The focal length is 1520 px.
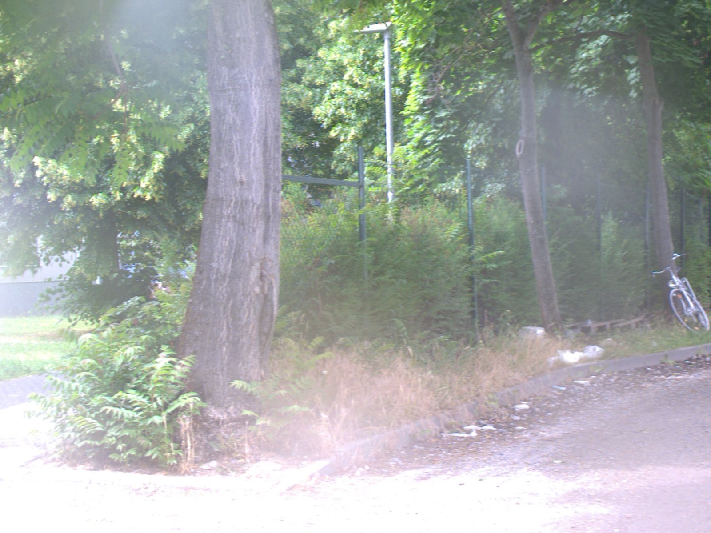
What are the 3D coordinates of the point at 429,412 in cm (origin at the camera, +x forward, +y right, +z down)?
(1085, 53, 103)

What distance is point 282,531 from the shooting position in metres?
7.99

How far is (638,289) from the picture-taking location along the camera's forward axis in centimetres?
2115

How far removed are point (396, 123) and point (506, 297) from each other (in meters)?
9.01

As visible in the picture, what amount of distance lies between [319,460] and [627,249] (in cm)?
1292

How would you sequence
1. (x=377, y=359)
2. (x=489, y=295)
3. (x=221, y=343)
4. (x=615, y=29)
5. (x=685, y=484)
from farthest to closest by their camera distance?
(x=615, y=29) > (x=489, y=295) > (x=377, y=359) > (x=221, y=343) > (x=685, y=484)

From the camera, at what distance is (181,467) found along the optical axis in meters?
9.13

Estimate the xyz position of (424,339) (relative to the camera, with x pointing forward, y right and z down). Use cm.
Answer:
(1372, 62, 65)

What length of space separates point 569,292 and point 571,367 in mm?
1373

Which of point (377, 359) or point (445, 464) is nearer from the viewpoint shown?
point (445, 464)

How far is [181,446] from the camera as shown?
30.6 ft

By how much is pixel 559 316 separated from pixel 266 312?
21.3 feet

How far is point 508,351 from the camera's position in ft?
45.9

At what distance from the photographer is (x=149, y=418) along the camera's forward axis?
9.64 meters

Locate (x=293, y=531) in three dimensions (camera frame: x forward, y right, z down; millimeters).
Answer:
(7923, -322, 1372)

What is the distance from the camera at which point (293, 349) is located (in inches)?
434

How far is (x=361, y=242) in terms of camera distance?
12676 millimetres

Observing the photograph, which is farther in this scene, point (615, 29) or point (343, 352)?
point (615, 29)

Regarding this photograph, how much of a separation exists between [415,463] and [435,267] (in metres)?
3.96

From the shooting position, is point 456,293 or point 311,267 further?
point 456,293

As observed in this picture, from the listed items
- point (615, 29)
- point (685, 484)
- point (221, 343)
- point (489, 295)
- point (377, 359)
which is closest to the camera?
point (685, 484)

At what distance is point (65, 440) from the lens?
9.83m

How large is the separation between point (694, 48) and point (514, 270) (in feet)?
13.2
